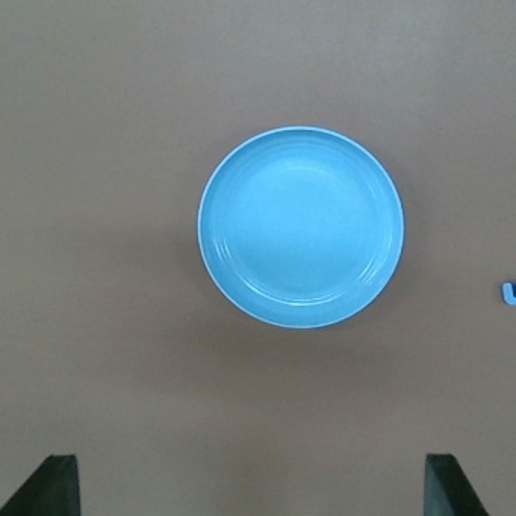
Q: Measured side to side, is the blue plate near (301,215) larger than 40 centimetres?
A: No
